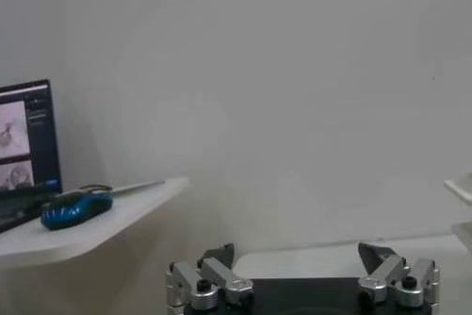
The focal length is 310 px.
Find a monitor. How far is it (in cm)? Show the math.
Position in the image: (14, 132)
Edges: (15, 85), (18, 188)
Size in the image = √((18 - 15)² + (188 - 85)²) = 103 px
True size ≈ 21.5 cm
Depth = focal length · true size / size in the image = 310 · 21.5 / 103 = 64.7 cm
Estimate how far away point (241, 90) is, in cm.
66.3
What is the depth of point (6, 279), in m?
0.856
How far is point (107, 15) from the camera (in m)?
0.674
